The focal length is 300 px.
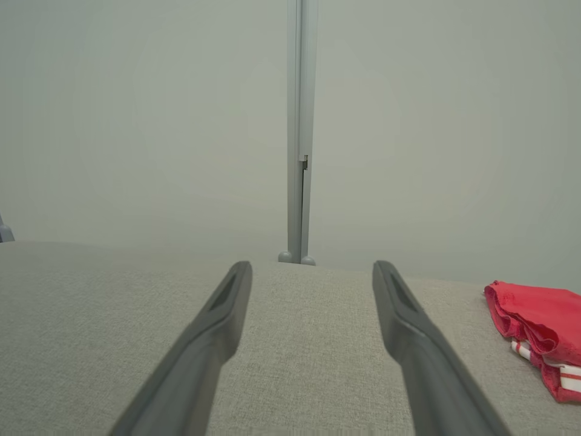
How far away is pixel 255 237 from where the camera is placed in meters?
0.841

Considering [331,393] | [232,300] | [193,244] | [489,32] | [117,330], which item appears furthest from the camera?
[193,244]

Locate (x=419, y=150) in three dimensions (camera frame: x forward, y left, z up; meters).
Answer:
(0.664, -0.287, 0.150)

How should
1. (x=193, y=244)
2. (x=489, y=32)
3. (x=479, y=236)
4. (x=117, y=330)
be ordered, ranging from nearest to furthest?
(x=117, y=330), (x=489, y=32), (x=479, y=236), (x=193, y=244)

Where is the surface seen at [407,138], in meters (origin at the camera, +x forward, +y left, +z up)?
(0.664, -0.259, 0.175)

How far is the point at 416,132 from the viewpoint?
0.656m

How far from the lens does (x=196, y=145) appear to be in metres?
0.796

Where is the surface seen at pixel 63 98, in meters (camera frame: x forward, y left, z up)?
(0.838, 0.610, 0.320)

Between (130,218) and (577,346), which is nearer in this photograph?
(577,346)

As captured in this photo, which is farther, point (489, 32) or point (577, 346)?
point (489, 32)

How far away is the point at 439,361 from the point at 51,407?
291 millimetres

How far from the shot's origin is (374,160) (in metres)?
0.694

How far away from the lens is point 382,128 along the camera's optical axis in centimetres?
67.0

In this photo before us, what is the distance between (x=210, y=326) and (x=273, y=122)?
27.87 inches

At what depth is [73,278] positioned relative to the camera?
412mm

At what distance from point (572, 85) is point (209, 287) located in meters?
0.771

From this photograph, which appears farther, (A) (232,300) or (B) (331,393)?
(B) (331,393)

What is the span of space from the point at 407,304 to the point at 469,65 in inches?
27.32

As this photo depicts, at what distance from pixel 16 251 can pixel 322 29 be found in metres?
0.714

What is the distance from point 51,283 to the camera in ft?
1.308

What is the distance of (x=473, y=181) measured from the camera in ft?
2.148

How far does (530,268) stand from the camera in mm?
677

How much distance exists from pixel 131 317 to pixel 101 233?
757mm
